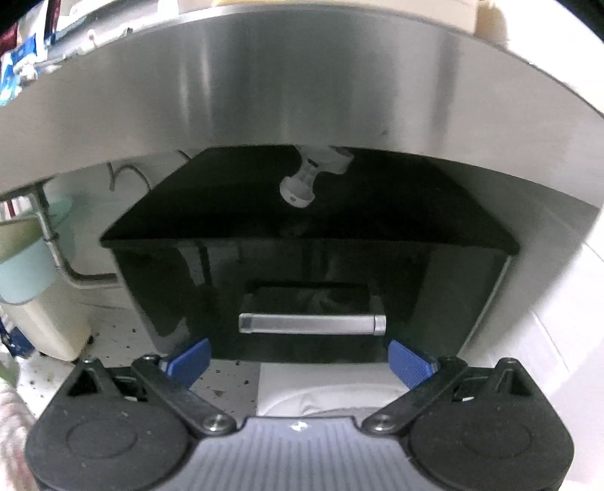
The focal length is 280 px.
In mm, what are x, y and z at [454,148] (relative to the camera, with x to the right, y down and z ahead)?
(96, -78, 145)

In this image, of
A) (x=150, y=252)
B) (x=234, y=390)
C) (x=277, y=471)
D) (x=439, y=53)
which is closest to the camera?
(x=277, y=471)

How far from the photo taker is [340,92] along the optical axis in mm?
128

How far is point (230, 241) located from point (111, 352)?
874 mm

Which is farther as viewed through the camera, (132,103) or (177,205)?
(177,205)

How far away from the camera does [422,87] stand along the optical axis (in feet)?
0.399

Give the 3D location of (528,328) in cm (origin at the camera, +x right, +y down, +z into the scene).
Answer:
(26.2, 6.1, 24.1)

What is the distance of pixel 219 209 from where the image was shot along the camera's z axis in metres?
0.270

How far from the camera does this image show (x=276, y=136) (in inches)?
5.77

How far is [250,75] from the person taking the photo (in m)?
0.121

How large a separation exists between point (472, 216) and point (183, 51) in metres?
0.311

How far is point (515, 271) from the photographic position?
0.271 m

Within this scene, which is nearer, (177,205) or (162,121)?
(162,121)

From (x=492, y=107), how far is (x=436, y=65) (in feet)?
0.152

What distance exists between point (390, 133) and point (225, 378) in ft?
2.546

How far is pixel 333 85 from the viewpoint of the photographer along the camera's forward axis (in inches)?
4.93

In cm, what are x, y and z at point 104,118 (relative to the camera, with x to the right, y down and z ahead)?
(-12.6, -10.0, 12.9)

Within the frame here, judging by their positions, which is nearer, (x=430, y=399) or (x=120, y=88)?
(x=430, y=399)

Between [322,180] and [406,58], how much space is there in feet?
0.663

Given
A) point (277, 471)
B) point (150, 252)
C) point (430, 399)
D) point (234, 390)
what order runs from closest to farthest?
point (277, 471)
point (430, 399)
point (150, 252)
point (234, 390)

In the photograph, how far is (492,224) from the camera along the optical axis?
10.48 inches

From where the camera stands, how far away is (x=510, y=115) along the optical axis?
12.2cm

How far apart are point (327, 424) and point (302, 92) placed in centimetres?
14.9
